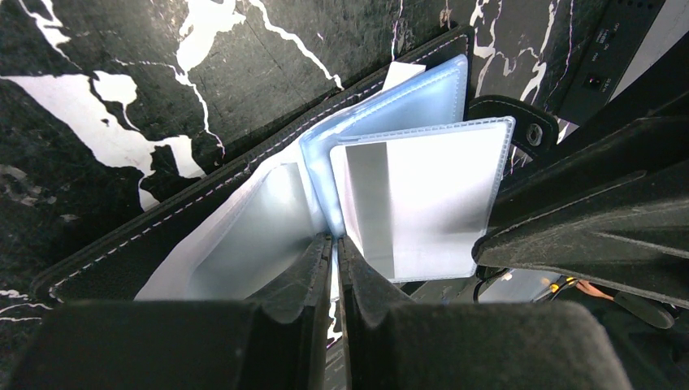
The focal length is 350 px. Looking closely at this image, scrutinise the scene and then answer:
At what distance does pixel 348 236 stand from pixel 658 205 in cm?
9.5

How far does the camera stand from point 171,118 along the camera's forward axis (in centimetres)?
8.6

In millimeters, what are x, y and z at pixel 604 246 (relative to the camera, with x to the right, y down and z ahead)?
(91, 17, 119)

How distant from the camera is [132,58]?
0.074 meters

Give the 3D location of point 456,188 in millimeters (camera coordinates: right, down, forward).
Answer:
(41, -3, 123)

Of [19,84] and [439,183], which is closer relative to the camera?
[19,84]

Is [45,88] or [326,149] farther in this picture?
[326,149]

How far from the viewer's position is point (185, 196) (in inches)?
3.71

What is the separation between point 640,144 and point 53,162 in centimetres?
16.1

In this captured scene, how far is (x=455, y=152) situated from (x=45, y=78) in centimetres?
10.4

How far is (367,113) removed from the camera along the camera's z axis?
0.378ft

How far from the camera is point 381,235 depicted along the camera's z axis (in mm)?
145

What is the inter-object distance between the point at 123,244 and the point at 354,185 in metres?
0.072

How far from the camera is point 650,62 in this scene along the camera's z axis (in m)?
0.218

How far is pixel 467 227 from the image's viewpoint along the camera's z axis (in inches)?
5.52

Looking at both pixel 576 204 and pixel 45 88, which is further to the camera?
pixel 576 204

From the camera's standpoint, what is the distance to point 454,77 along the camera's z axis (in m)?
0.128

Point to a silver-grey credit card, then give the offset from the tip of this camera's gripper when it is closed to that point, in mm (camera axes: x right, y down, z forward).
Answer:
[422,199], offset (33, -17, -21)
